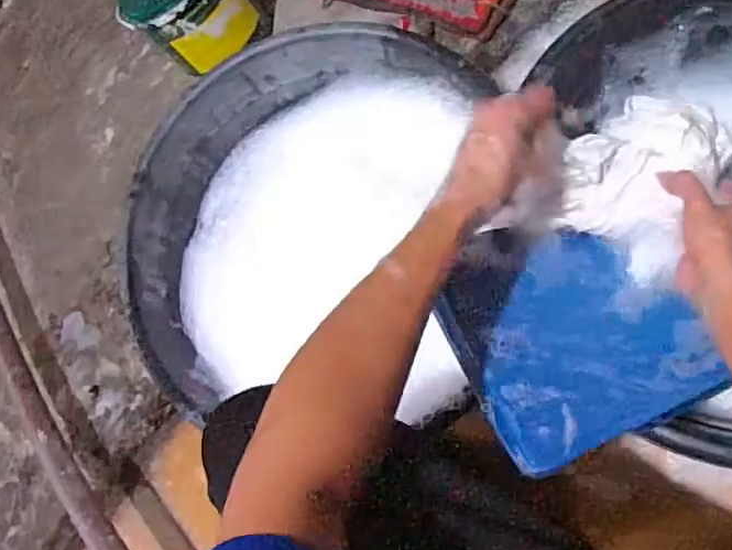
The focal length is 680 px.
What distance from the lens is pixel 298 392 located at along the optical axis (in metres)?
0.35

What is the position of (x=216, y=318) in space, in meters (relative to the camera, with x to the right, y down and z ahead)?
(-0.188, 0.051, 0.825)

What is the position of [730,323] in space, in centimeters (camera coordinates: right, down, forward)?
(25.5, 3.4, 42.6)

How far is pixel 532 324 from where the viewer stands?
514mm

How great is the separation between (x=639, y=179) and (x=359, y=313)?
0.30 metres

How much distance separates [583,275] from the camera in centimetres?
54.0

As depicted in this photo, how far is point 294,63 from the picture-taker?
822mm

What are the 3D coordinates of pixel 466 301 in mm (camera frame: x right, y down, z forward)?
(78, 20, 518)

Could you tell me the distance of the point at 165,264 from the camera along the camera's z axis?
0.87 meters

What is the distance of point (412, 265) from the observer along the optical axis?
425mm

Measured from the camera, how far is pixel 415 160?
2.535ft

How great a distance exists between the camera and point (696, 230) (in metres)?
0.49

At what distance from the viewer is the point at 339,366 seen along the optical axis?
0.36m
